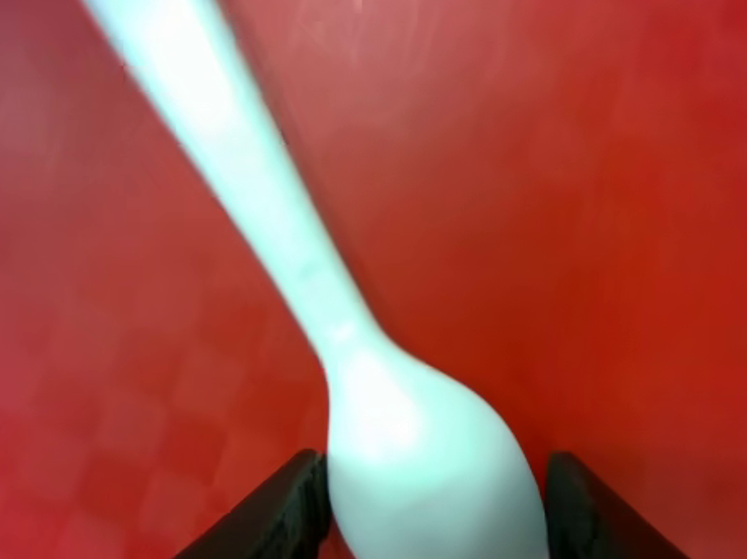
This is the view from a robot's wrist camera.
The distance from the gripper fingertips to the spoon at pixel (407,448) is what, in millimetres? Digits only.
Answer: 8
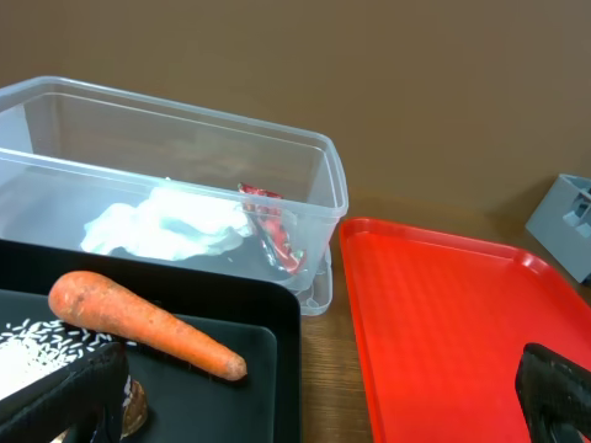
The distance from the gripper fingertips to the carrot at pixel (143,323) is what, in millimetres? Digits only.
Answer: 218
